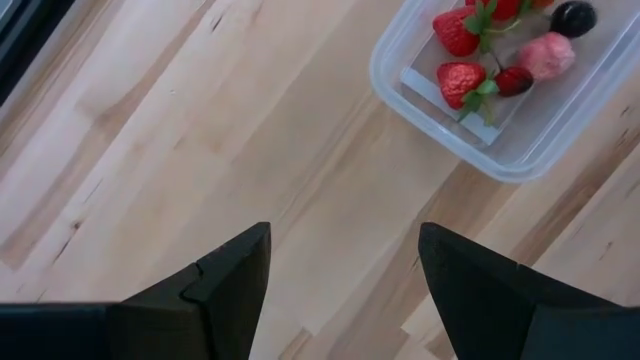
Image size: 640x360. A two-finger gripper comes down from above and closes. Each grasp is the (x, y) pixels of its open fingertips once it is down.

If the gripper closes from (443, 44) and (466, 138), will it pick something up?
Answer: No

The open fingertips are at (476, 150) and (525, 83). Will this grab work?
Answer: No

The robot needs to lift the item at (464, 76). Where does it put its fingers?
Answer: [[441, 125], [474, 61]]

